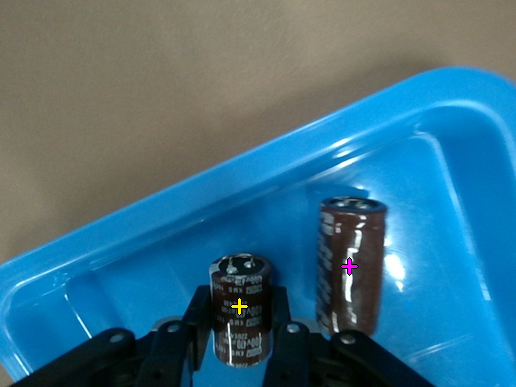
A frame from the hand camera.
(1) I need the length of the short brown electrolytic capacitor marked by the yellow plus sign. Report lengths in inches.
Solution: Around 2.0 inches
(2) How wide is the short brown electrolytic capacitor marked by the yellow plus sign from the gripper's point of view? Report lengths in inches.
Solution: Around 1.0 inches
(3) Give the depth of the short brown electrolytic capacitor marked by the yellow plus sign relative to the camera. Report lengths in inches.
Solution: Around 5.3 inches
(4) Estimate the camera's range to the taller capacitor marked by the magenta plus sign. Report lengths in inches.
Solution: Around 5.2 inches
